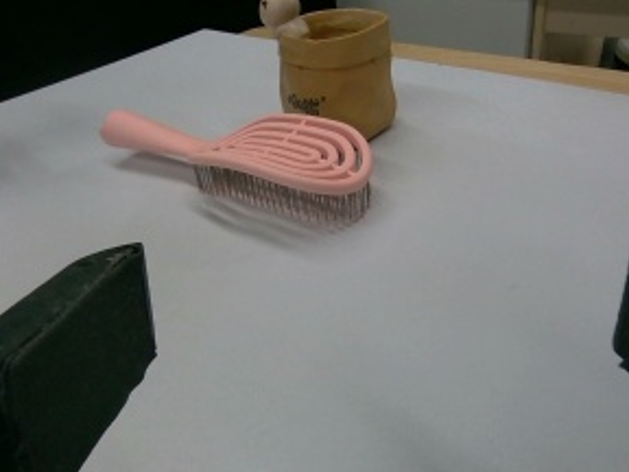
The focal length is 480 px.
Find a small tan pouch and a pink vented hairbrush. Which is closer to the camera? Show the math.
Small tan pouch: at (335, 62), depth ≈ 29.2 cm
Pink vented hairbrush: at (291, 164), depth ≈ 25.8 cm
Comparison: 25.8 < 29.2
Closer: pink vented hairbrush
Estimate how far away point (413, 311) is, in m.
0.206
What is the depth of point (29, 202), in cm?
33.5
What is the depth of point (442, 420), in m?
0.164
